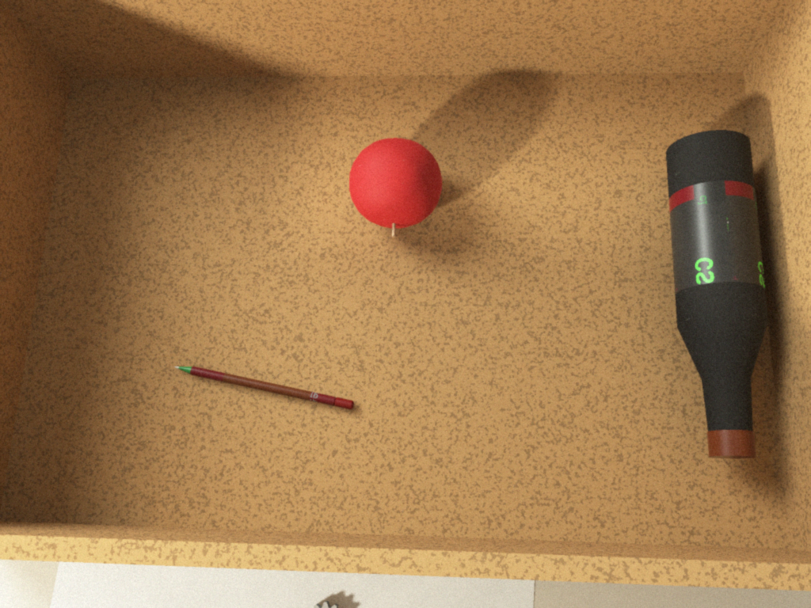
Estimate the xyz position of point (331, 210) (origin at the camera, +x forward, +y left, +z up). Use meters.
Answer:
(0.608, 0.060, 0.077)

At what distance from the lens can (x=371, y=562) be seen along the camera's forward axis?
1.231 ft

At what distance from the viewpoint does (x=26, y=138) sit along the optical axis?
1.932ft

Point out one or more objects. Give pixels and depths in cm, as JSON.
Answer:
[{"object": "pen", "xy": [268, 387], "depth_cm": 56.5}]

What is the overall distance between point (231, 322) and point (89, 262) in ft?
0.434

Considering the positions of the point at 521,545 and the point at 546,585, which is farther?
the point at 546,585

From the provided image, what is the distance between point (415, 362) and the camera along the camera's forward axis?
57.0 centimetres

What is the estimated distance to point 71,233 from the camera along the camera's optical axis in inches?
24.31

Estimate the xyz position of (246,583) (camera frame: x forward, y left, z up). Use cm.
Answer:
(53.9, 11.5, -20.2)

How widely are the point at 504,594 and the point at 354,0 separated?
440mm

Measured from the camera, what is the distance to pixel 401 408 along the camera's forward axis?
22.11 inches

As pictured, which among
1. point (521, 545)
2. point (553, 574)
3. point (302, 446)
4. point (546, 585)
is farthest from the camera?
point (302, 446)

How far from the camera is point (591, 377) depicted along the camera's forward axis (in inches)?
21.98

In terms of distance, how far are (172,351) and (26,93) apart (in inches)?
9.26

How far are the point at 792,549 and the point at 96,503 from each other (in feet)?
1.637

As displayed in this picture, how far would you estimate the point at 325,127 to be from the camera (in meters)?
0.628

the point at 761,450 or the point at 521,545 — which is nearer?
the point at 521,545

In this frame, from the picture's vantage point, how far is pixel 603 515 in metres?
0.532
